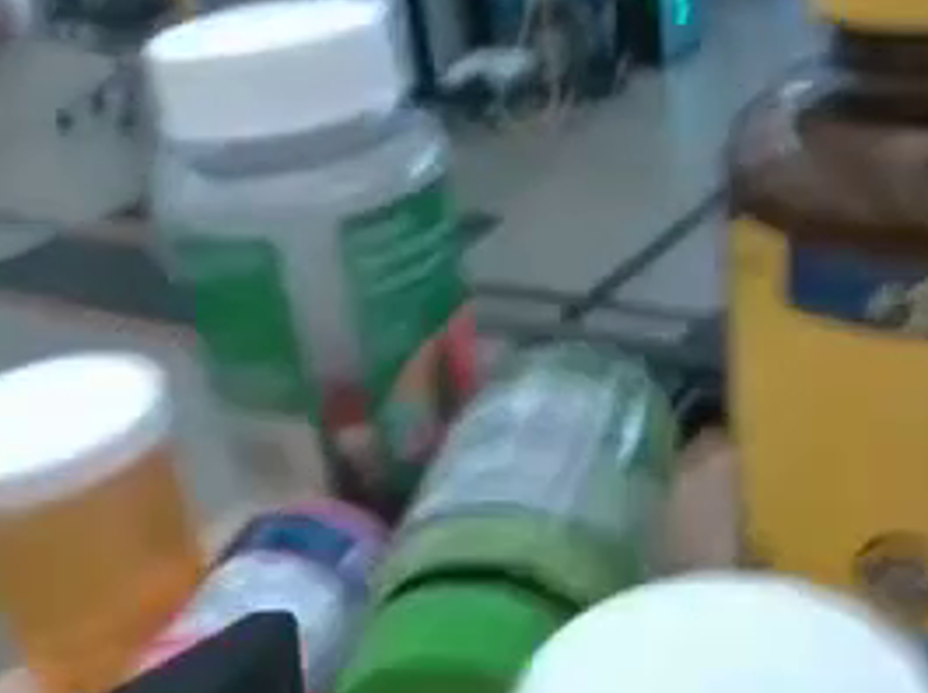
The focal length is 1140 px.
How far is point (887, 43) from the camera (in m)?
0.14
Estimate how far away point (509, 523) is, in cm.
18.9
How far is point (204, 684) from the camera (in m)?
0.09
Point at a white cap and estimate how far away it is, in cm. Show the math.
Pixel: (278, 68)
Opposite edges: (155, 92), (392, 45)
Span in the image = √((392 - 155)² + (92 - 45)²) = 242 px
Physical span ≈ 4.8 cm
Depth = focal length · physical span / span in the image = 1140 · 4.8 / 242 = 22.6 cm
